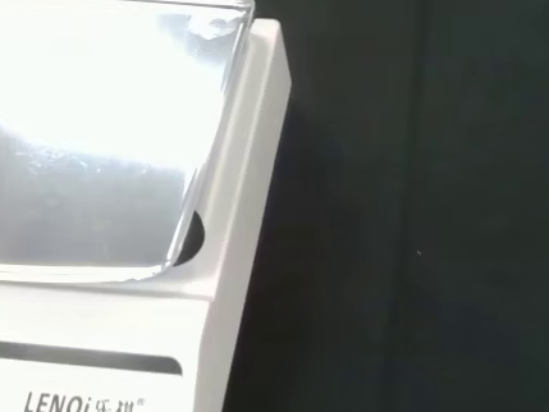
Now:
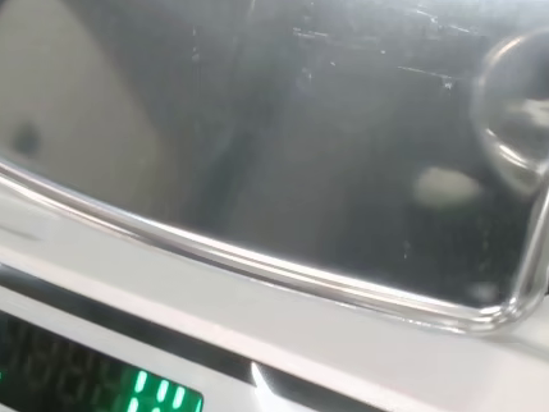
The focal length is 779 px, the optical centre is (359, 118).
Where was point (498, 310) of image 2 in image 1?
[160, 269]
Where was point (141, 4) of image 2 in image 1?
out of view
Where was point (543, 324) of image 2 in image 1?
[192, 281]
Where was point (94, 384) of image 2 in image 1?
out of view
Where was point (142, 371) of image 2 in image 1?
out of view
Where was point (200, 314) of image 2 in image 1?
out of view
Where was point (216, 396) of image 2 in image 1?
out of view
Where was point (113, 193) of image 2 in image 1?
out of view
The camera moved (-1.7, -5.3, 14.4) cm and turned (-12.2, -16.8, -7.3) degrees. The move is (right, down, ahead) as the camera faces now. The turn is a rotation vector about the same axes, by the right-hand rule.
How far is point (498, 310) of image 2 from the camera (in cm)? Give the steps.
In image 1: (160, 269)
Lens distortion: small
Without the rotation = (160, 269) rotated by (12.2, 16.8, 7.3) degrees = (388, 88)
Disparity in y = 88 - 310 = -222 px
Pixels from centre = 88 - 118 = -30 px
Depth = (focal length · move down - pixels from centre · move ahead) / disparity = (779 · (-5.3) - (-30) · 14.4) / (-222) = (-4128.7 - (-432)) / (-222) = -3696.7 / (-222) = 16.7 cm
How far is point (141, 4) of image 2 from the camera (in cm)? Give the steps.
In image 1: out of view, so can't triangulate
Depth by eye ≈ 23.1 cm
